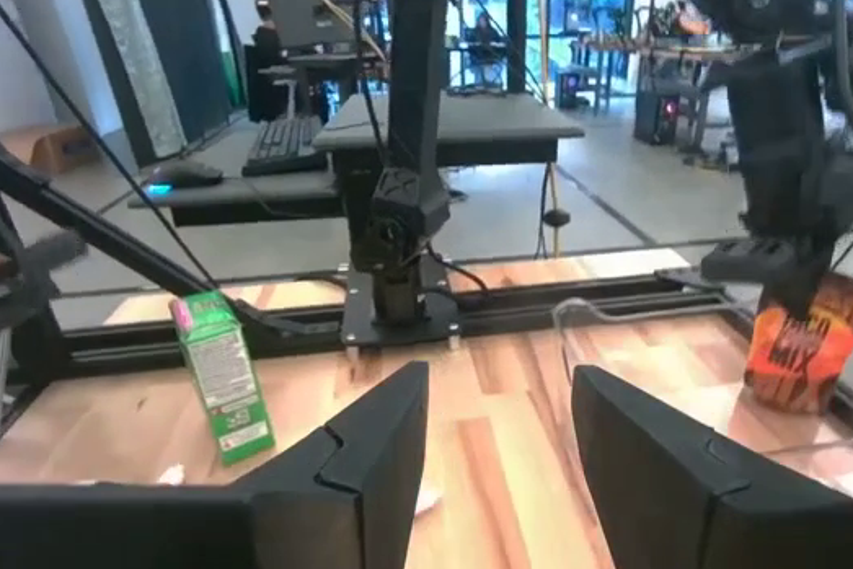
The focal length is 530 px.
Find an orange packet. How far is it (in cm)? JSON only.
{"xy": [801, 351], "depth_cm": 43.0}
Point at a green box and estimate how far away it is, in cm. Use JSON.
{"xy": [214, 351], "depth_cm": 38.2}
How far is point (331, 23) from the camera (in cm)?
342.9
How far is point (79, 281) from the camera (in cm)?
273.4
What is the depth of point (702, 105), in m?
4.430
